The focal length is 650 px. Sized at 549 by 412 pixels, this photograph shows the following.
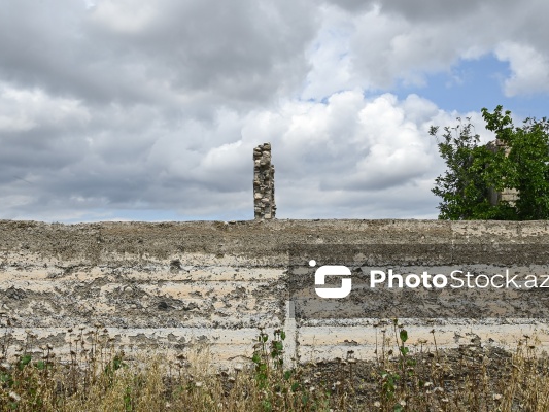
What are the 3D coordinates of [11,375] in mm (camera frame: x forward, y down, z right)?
(4399, 1152, -1786)

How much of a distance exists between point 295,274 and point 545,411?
1.96 m

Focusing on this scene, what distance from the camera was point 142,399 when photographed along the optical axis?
13.3 feet

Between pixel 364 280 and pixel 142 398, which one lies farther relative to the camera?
pixel 364 280

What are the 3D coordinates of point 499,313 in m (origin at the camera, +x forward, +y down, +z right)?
(5.08, 0.84, 1.74)

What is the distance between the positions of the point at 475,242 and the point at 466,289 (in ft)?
1.51

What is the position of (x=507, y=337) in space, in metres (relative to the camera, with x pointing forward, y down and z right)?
(5.02, 1.01, 1.78)

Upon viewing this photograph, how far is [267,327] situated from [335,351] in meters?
0.53

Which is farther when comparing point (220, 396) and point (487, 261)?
point (487, 261)

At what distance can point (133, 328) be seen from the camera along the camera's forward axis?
15.8 ft

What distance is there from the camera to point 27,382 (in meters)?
4.31

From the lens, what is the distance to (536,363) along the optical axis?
181 inches

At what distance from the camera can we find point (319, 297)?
196 inches

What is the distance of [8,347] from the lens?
4.77 meters

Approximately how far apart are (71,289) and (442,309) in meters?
2.84

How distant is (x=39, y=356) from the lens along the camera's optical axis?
4.76 metres

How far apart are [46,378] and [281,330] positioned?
1625 mm

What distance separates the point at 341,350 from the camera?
480cm

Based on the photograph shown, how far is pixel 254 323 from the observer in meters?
4.84

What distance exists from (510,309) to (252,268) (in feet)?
6.68
